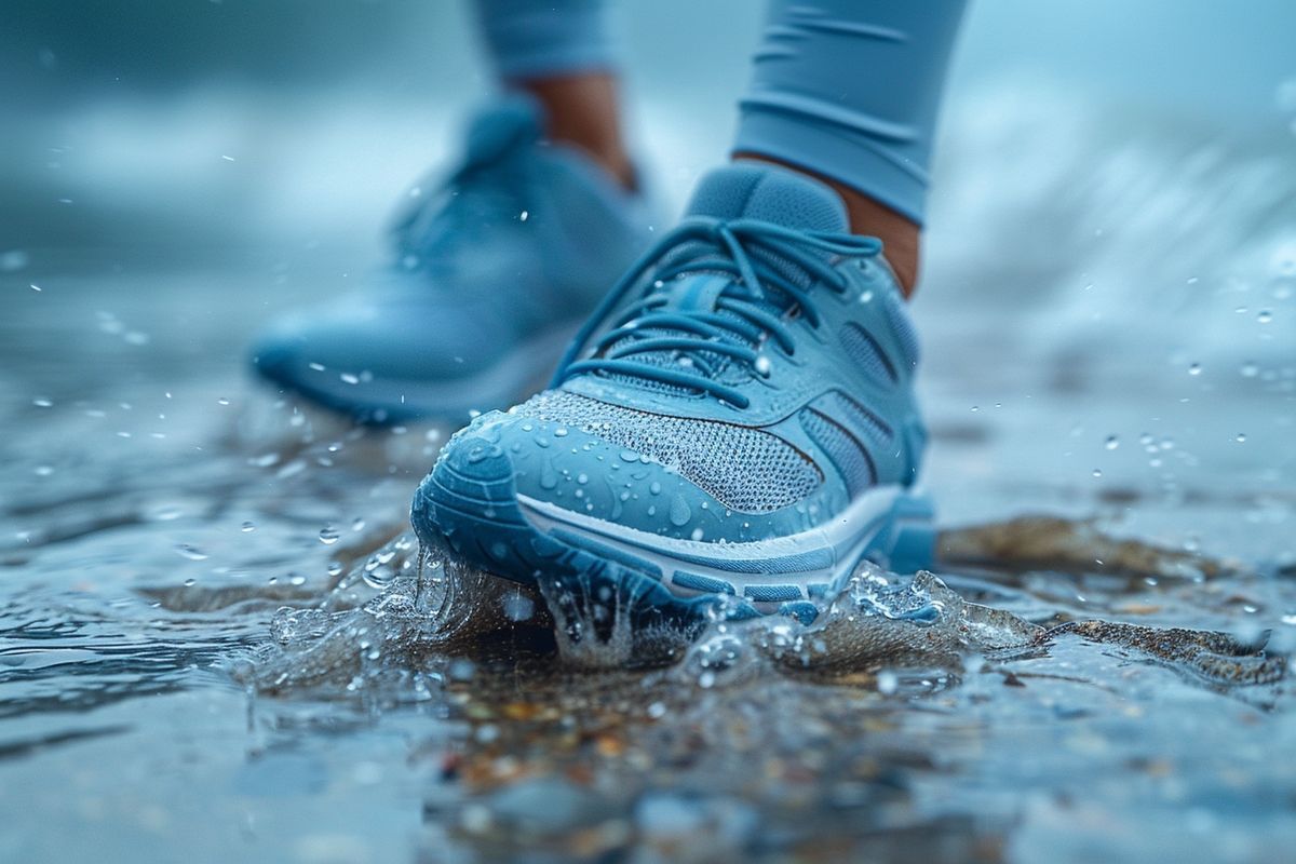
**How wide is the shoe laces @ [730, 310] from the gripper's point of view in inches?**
~2.7 in

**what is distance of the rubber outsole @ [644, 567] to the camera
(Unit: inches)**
~23.4 in

